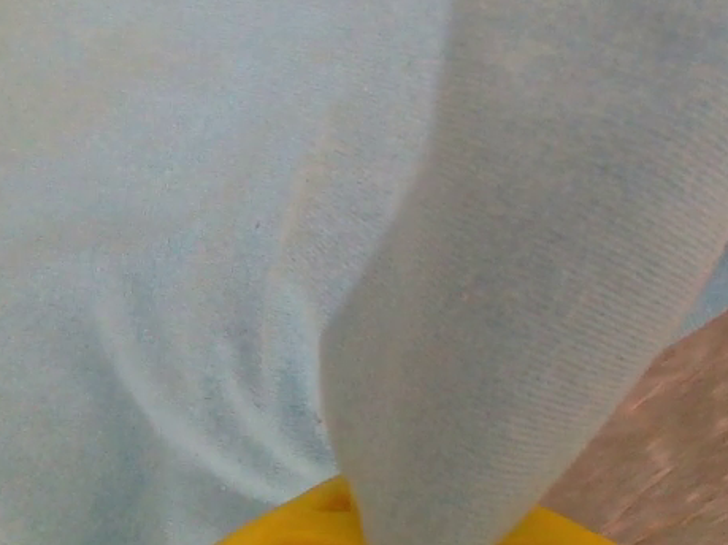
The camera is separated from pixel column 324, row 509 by 7.9 cm.
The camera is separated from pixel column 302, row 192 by 17.2 cm.
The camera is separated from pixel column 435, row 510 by 6.4 cm.
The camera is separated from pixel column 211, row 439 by 17.0 cm.
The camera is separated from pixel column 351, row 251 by 16.8 cm.
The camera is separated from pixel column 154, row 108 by 17.6 cm.
